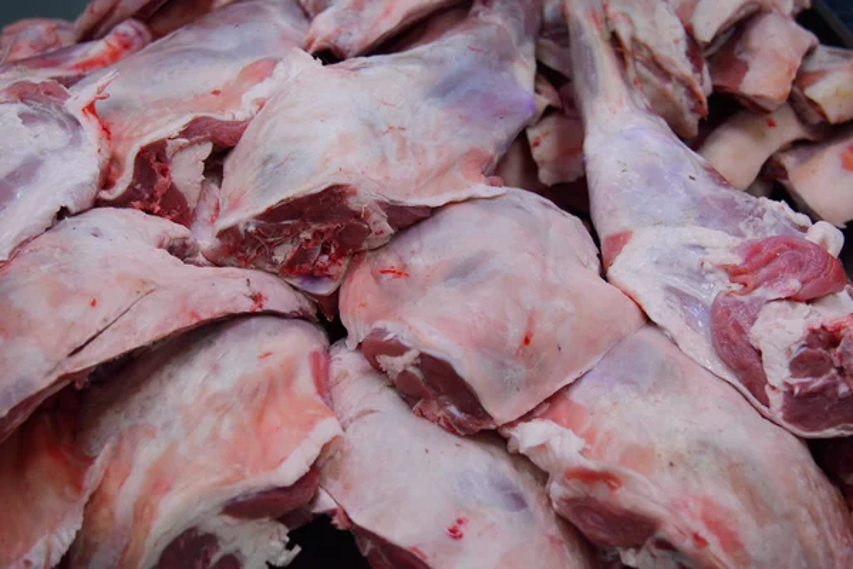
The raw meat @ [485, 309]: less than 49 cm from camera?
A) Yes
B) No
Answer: B) No
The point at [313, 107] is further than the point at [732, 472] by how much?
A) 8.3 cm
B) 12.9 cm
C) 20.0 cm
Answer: B) 12.9 cm
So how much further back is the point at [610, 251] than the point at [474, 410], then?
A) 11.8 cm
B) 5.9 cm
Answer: A) 11.8 cm
